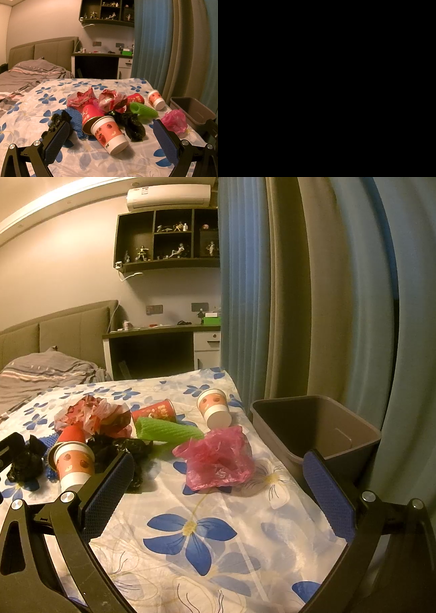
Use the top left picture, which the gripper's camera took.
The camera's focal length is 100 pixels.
[INFO] camera distance the green foam sleeve located at (142, 110) minus the floral sheet located at (95, 168): 5.9 inches
[INFO] the red cup located at (90, 115) depth (from camera): 10.4 inches
[INFO] 3D distance between the floral sheet located at (95, 168) and the pink plastic bag located at (174, 121): 10.5 inches
[INFO] further back: the surface at (192, 115) or the toppled paper cup located at (110, 135): the surface at (192, 115)
[INFO] distance from camera to the pink plastic bag located at (174, 121): 10.6 inches
[INFO] foreground pick, the surface at (68, 102) vs the desk located at (99, 64): the surface at (68, 102)
[INFO] far object the surface at (38, 57) vs the surface at (59, 106): the surface at (38, 57)
